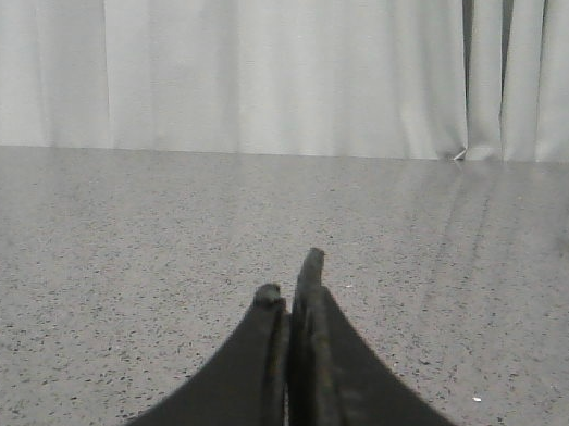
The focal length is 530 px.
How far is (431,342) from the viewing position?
0.317 metres

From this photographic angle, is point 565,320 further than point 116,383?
Yes

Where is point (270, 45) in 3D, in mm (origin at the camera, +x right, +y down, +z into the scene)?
(-20, -236, 745)

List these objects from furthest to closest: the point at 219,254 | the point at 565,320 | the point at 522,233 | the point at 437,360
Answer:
1. the point at 522,233
2. the point at 219,254
3. the point at 565,320
4. the point at 437,360

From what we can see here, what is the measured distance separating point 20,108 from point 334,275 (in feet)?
1.893

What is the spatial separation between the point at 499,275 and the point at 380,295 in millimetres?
106

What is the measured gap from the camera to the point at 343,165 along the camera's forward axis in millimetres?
744

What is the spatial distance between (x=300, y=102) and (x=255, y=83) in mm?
71

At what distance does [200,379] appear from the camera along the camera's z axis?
0.076 m

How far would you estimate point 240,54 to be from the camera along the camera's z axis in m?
0.747

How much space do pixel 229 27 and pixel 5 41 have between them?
300 millimetres

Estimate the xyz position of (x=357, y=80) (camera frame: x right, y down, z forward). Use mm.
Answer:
(105, -190, 759)

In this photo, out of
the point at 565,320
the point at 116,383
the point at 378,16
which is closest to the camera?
the point at 116,383

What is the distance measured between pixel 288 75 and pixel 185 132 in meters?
0.170

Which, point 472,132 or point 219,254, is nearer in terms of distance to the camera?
point 219,254

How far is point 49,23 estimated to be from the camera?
721 mm

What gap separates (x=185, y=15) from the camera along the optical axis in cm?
72.5

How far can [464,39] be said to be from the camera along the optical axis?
28.95 inches

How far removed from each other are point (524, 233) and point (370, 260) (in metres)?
0.175

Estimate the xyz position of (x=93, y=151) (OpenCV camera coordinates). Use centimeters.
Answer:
(-27.3, -8.8, 77.0)

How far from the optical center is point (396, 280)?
0.395 m

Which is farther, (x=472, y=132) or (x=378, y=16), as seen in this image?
(x=472, y=132)

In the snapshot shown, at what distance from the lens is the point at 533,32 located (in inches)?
29.51
